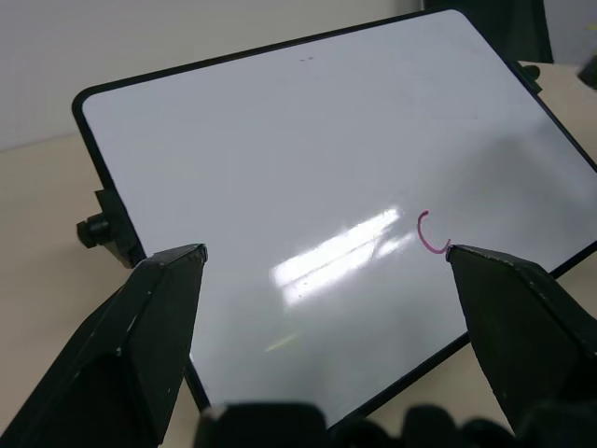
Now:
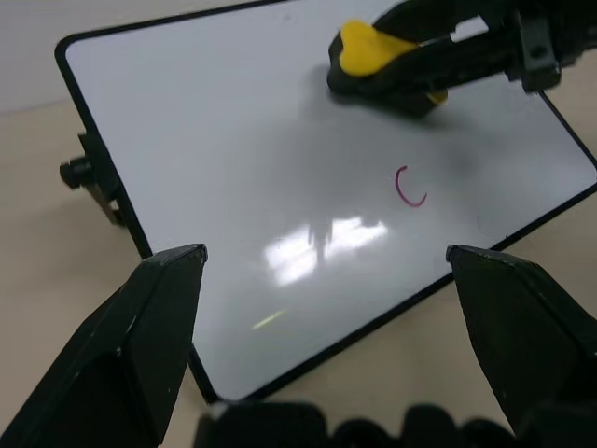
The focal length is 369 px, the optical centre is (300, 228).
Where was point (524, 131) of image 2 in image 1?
[548, 166]
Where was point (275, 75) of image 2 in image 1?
[291, 119]
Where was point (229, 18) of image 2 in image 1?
[243, 63]
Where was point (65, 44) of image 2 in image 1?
[83, 97]
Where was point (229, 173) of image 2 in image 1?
[247, 225]
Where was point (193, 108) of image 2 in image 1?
[209, 158]
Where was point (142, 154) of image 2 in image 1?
[158, 208]
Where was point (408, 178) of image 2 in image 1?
[430, 223]
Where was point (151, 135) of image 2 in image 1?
[167, 188]
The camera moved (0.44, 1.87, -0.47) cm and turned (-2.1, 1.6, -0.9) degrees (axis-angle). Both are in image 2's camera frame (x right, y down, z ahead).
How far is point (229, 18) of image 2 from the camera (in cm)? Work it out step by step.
Match in image 1: (243, 63)
Lens distortion: small
Without the rotation = (243, 63) rotated by (2.1, -1.6, 0.9) degrees = (234, 45)
Shift in y = 45 - 18 = 27 px
Pixels from centre = 45 - 228 = -183 px
Depth = (focal length * move down - pixels from centre * move ahead) / shift = (369 * 1.87 - (-183) * (-0.47)) / 27 = (690.03 - 86.01) / 27 = 604.02 / 27 = 22.4 cm
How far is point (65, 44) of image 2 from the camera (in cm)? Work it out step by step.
Match in image 1: (83, 97)
Lens distortion: small
Without the rotation = (83, 97) rotated by (2.1, -1.6, 0.9) degrees = (68, 76)
Shift in y = 76 - 44 = 32 px
Pixels from centre = 76 - 228 = -152 px
Depth = (focal length * move down - pixels from centre * move ahead) / shift = (369 * 1.87 - (-152) * (-0.47)) / 32 = (690.03 - 71.44) / 32 = 618.59 / 32 = 19.3 cm
